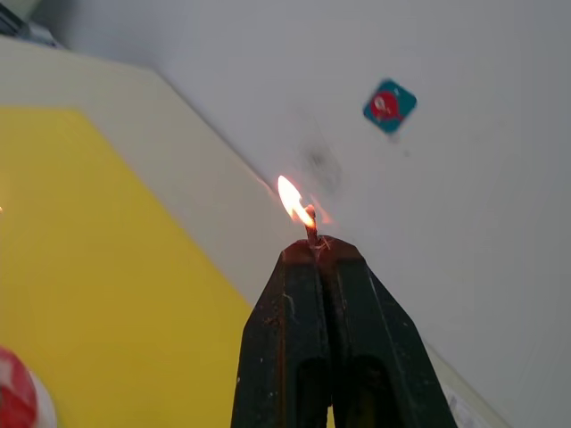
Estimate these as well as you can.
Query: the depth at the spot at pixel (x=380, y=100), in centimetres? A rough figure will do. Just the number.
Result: 61
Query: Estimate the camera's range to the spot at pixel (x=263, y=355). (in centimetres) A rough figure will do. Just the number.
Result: 6
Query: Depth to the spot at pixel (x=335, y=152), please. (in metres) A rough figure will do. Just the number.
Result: 0.66
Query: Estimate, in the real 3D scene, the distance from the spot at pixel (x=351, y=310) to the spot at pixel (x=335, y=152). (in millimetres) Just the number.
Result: 613
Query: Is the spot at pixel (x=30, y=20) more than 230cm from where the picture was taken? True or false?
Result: False
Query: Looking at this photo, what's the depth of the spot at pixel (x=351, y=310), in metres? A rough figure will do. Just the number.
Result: 0.07
